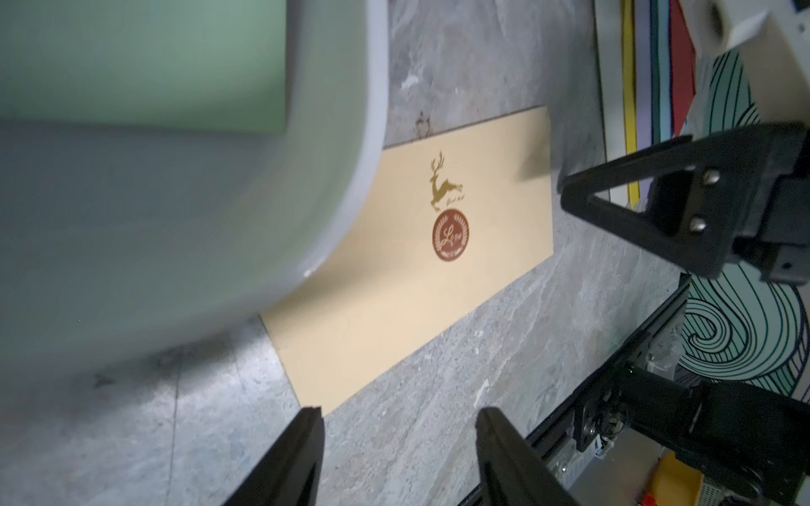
(1) A gripper sweeps horizontally across the image from the left edge to the right edge. Which does it pass first, the maroon seal or the green envelope?
Solution: the green envelope
(2) Viewed upside down, would the maroon seal look higher in the photo than the green envelope?
Solution: yes
(3) If the only one of the green envelope and the maroon seal left unmoved is the one nearest the lens, is the green envelope left unmoved?
Solution: yes
(4) If this image were shown on a transparent display and viewed from its back, is the maroon seal to the right or left of the green envelope?
Solution: left
